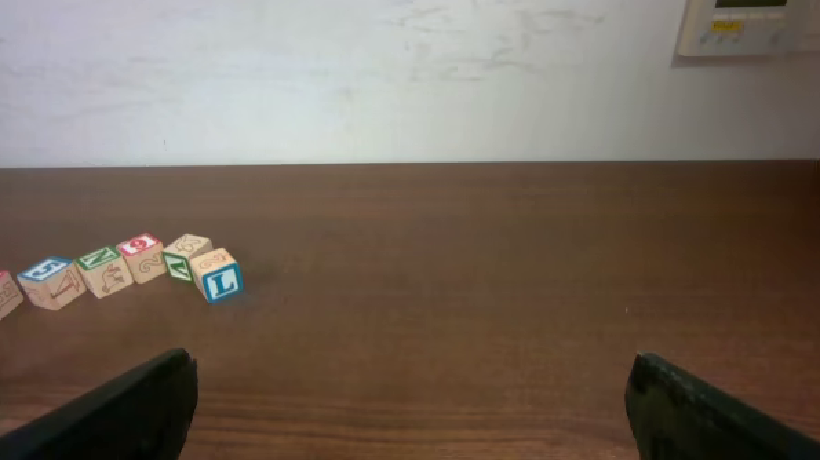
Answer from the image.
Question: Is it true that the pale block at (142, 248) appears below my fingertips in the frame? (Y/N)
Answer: N

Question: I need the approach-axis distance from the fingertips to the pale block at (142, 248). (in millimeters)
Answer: about 278 millimeters

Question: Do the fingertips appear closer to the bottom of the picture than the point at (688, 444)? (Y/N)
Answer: N

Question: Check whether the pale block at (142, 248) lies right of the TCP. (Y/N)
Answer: N

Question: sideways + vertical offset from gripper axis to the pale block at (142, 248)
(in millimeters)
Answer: left by 243 millimeters / down by 127 millimeters

